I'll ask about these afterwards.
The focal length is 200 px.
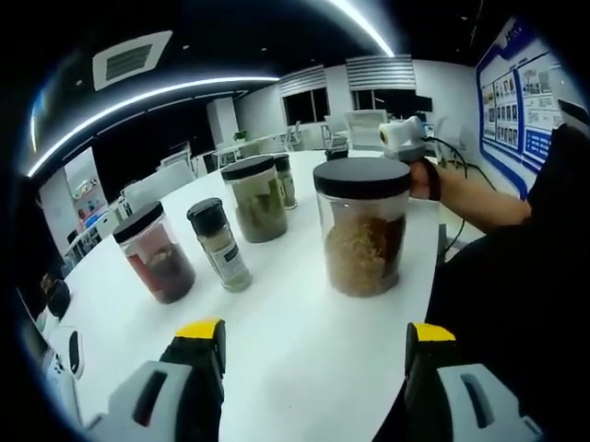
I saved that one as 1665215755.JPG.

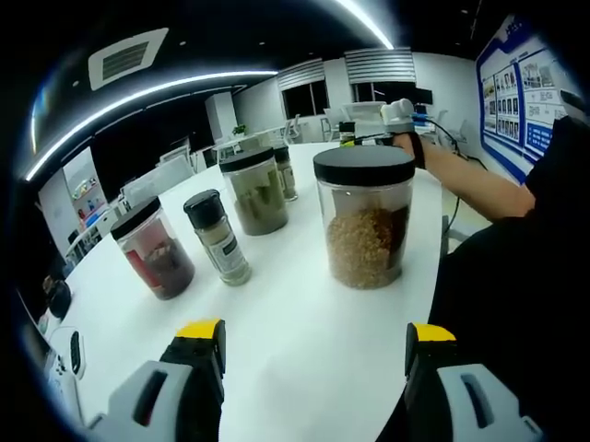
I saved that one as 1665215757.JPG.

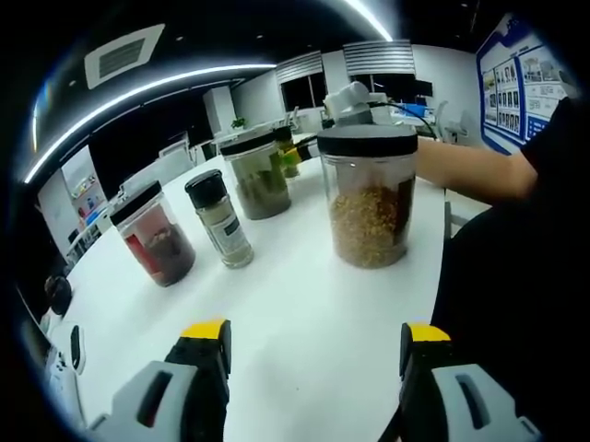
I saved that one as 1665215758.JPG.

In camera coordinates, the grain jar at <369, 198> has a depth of 5.4in.
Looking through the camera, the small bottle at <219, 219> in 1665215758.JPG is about 6.9in away.
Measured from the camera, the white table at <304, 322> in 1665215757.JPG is 6.5in away.
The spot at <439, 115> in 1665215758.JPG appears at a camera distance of 105.6in.
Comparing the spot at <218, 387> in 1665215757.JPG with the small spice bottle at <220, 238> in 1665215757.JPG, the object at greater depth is the small spice bottle at <220, 238> in 1665215757.JPG.
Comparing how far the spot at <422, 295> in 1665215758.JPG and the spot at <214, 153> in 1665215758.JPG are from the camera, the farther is the spot at <214, 153> in 1665215758.JPG.
